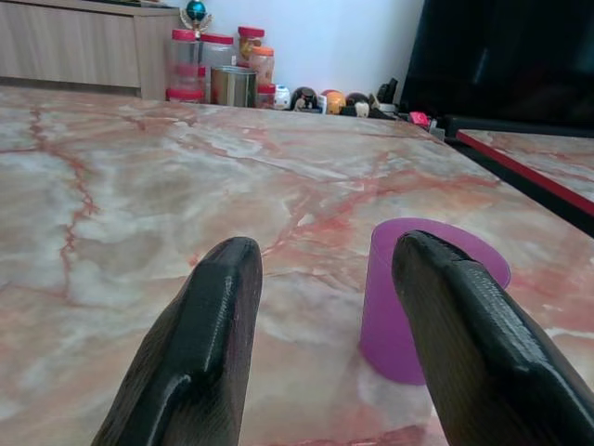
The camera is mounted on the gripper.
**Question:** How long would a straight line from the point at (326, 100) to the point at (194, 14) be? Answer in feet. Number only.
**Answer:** 1.9

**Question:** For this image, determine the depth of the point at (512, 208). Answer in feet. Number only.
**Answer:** 1.6

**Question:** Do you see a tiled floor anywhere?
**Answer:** No.

